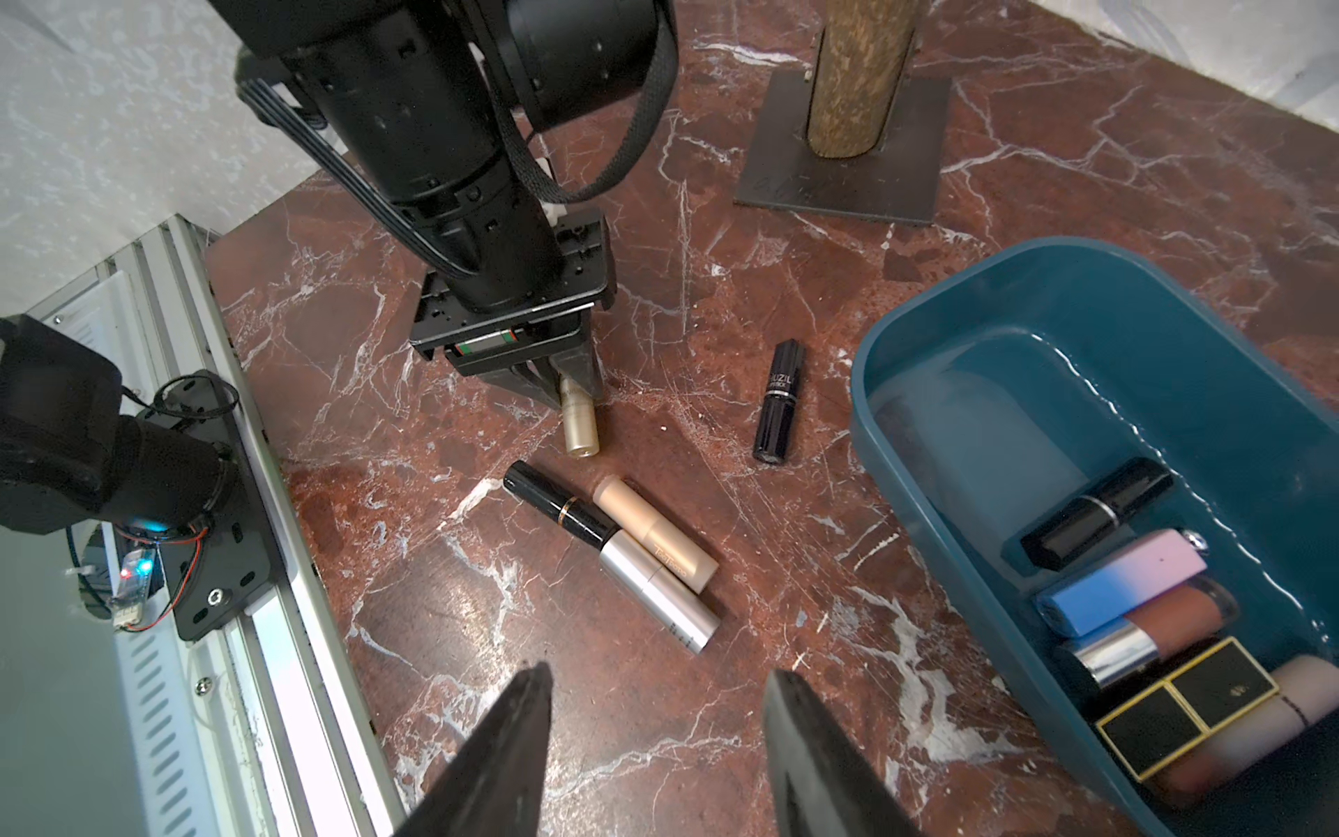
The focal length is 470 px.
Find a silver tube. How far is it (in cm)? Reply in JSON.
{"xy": [625, 559], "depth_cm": 26.8}
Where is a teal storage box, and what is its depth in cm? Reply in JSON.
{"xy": [1057, 364], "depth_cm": 28.4}
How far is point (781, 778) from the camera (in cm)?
8.5
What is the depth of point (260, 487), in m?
0.35
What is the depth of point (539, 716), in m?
0.09
